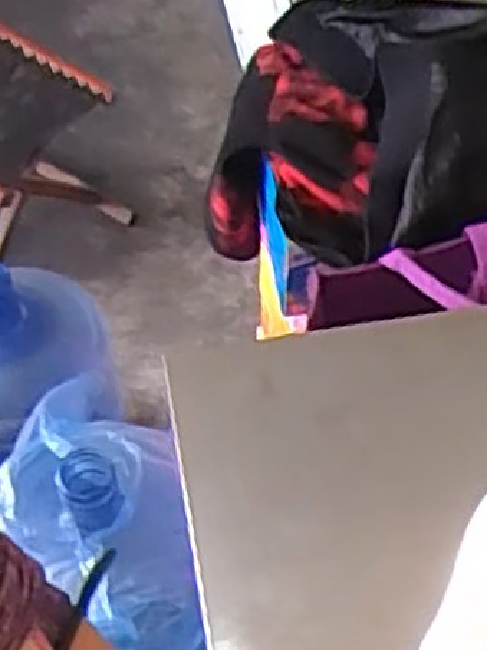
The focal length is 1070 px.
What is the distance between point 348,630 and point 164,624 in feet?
1.463

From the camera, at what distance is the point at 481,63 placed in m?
1.013

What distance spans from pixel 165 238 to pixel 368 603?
1.200 m

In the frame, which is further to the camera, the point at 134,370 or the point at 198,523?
the point at 134,370

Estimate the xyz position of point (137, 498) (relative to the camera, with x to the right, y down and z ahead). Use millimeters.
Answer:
(-103, 168, 1025)

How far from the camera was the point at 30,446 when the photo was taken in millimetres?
1107

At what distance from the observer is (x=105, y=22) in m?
1.947

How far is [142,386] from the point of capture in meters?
1.589

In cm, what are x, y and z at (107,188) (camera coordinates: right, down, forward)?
(-22.8, -22.4, 181.8)

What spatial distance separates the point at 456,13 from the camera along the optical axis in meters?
1.072

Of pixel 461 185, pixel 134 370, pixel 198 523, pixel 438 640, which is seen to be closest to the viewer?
pixel 438 640

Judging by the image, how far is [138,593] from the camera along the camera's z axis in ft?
3.211

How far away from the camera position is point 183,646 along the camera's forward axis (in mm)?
979

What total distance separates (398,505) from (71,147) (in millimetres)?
1321

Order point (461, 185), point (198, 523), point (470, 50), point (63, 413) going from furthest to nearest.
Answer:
point (63, 413) → point (470, 50) → point (461, 185) → point (198, 523)

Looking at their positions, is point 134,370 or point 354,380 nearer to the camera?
point 354,380

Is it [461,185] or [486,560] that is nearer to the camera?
[486,560]

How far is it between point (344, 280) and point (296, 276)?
107 mm

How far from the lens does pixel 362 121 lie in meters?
1.019

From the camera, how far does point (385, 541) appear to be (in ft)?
1.964

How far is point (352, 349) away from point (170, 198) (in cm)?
116.7

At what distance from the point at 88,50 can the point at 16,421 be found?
39.04 inches

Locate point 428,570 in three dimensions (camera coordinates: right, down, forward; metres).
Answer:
(0.102, 0.135, 0.584)
